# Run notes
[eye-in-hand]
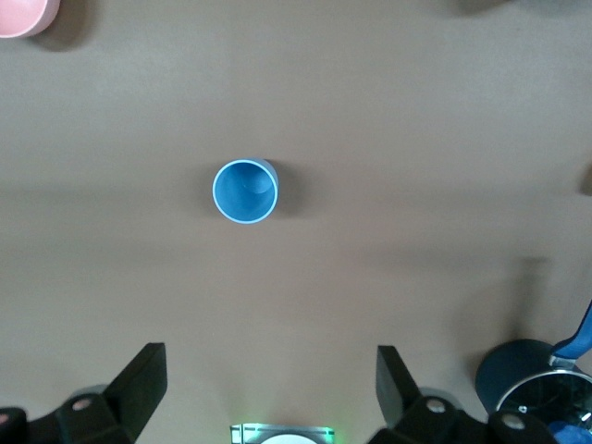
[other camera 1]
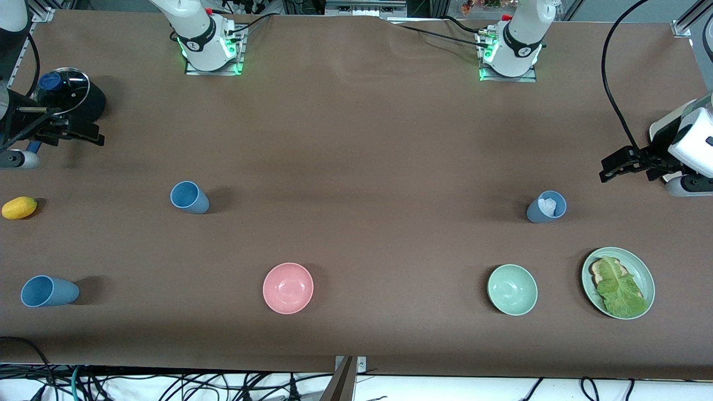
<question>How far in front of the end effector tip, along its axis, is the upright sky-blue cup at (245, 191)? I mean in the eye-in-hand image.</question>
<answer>Roughly 14.6 inches.</answer>
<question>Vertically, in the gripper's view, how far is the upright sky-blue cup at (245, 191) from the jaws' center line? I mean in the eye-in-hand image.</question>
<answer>Up 2.5 inches.</answer>
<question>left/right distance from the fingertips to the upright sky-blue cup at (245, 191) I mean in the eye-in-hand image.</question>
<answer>Left 2.5 inches.</answer>
